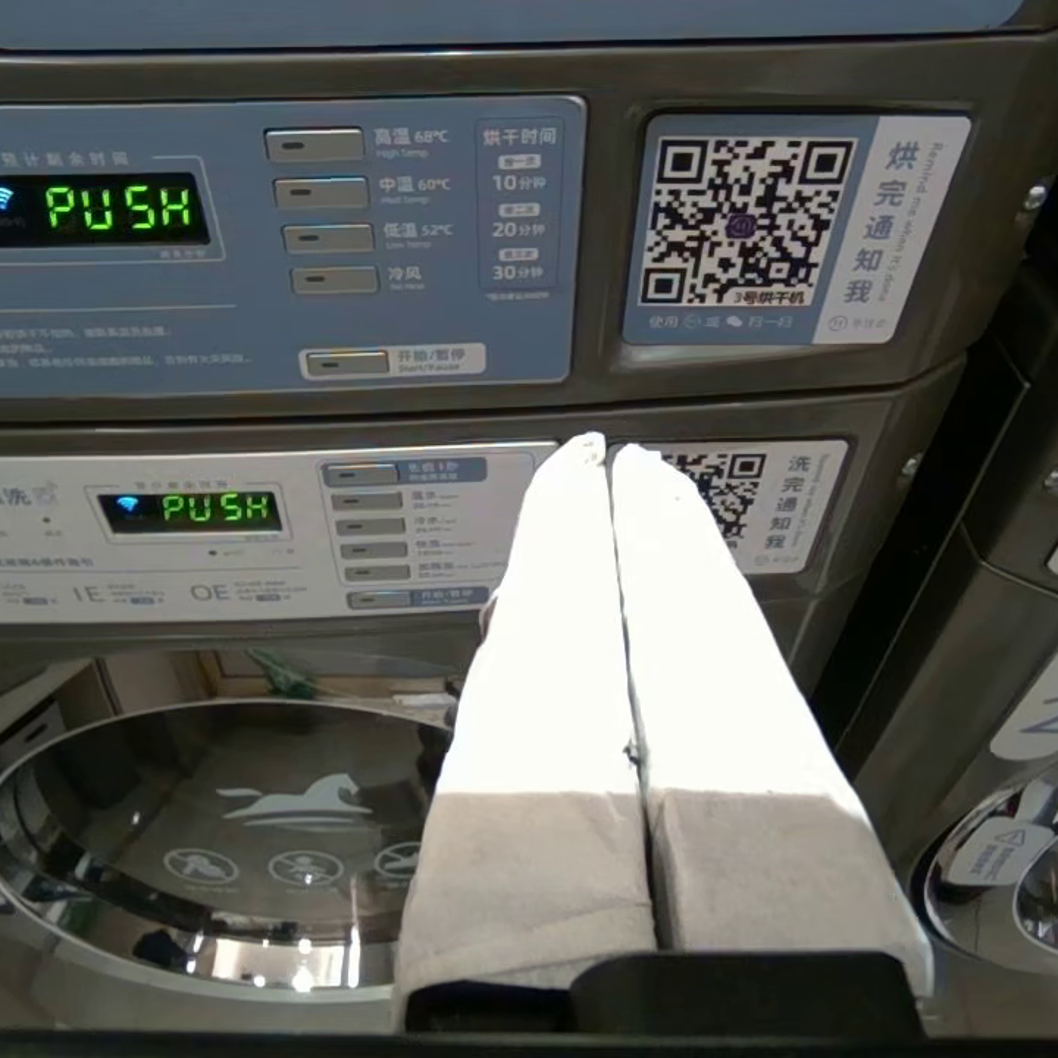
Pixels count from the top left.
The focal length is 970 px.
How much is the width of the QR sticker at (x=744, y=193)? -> ~6.1 cm
